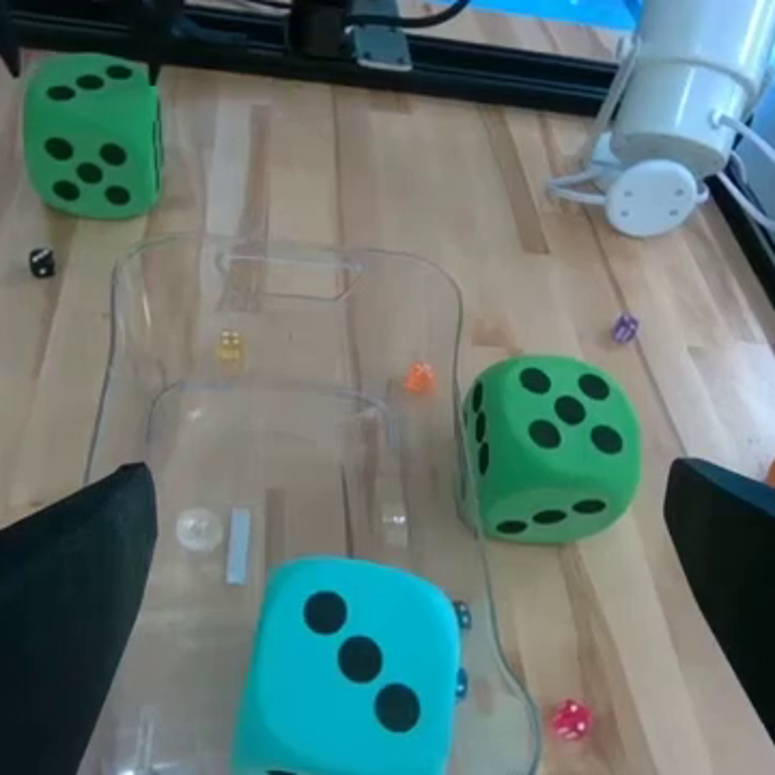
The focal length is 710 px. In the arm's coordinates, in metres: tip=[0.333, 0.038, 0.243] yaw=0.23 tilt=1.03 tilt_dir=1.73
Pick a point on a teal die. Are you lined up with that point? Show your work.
Teal die: pixel (349, 668)
Spot straight below the gripper: (333, 743)
Gap right in the image ≈ 0.006 m
Gap up in the image ≈ 0.025 m
Image right, in the arm's axes = (cos(yaw), sin(yaw)) = (cos(0.23), sin(0.23)) = (0.974, 0.228)
Image up, in the arm's axes = (-sin(yaw), cos(yaw)) = (-0.228, 0.974)
Move = gap right × image right + gap up × image up = 0.006 × (0.974, 0.228) + 0.025 × (-0.228, 0.974) = (0.000, 0.026) m
New position = tip + move = (0.333, 0.038) + (0.000, 0.026) = (0.333, 0.064) m
Distance to move = √(0.000² + 0.026²) = 0.026 m
Lined up (within 0.02 m)? 0.026 ≥ 0.02, so no
